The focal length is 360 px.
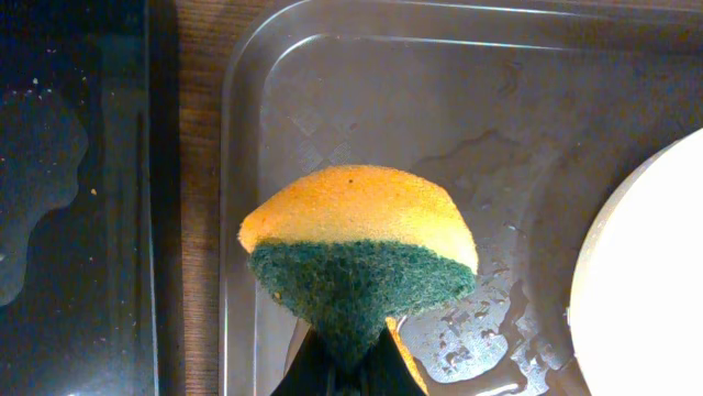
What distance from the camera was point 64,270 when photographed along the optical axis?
167 mm

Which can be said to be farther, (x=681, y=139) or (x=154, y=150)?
(x=681, y=139)

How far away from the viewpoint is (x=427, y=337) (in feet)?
0.584

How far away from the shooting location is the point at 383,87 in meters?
0.166

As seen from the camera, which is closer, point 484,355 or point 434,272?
point 434,272

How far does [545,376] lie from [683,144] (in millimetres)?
129

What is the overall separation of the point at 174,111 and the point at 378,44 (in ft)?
0.317

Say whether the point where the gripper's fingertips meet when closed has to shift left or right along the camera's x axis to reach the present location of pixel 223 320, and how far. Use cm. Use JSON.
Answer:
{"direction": "left", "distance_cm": 5.9}

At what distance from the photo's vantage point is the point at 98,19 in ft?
0.513

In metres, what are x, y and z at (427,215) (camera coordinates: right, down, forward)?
(0.016, 0.004, 0.078)

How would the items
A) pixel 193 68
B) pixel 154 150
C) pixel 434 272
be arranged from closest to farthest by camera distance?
pixel 434 272 < pixel 154 150 < pixel 193 68

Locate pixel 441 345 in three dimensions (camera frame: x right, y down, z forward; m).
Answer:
(0.044, 0.074, 0.179)

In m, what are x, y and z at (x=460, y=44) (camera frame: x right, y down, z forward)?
(0.050, -0.072, 0.165)

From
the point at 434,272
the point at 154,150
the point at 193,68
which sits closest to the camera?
the point at 434,272

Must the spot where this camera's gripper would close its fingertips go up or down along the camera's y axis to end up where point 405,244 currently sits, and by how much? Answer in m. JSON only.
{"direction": "up", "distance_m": 0.024}

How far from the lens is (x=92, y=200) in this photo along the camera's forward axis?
0.164 meters

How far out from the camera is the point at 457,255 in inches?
3.09

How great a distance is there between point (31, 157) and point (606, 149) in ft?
0.893

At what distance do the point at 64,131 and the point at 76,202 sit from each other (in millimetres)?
33

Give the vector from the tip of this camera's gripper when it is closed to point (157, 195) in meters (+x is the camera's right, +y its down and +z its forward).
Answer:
(-0.076, -0.035, 0.045)

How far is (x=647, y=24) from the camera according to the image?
0.165 meters

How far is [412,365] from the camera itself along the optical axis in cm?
17.7

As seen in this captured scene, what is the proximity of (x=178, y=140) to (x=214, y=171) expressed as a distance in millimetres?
21

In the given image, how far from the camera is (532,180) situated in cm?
17.3

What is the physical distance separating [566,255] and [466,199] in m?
0.060

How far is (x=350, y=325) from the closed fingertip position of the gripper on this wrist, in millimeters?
22

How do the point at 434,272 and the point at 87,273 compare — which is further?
the point at 87,273
